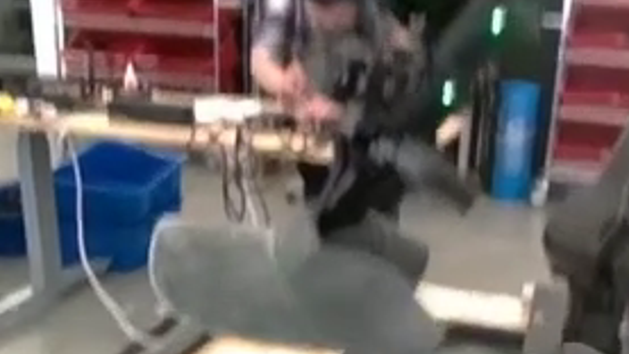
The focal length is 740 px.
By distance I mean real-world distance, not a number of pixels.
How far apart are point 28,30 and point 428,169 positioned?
216.09 inches

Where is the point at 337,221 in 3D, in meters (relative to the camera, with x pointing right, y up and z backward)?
(0.018, -0.033, -0.537)

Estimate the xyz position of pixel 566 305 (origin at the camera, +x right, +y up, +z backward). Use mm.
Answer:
(251, -127, -700)

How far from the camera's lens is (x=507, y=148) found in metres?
4.243

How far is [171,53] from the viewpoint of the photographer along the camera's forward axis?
4.878 m

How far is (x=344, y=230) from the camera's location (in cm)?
53.9

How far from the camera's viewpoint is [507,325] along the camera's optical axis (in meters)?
0.726

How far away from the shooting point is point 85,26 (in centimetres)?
502.0

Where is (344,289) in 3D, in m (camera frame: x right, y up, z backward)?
(0.019, -0.070, -0.450)

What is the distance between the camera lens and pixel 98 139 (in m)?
3.468

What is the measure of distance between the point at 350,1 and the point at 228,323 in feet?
0.719

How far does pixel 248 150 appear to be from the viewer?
208.8cm

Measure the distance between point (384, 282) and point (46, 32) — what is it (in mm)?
5108

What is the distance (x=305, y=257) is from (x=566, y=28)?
4.003m

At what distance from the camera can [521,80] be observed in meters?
4.177

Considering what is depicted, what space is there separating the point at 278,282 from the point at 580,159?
405.2 centimetres

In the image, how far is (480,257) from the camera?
137.16 inches
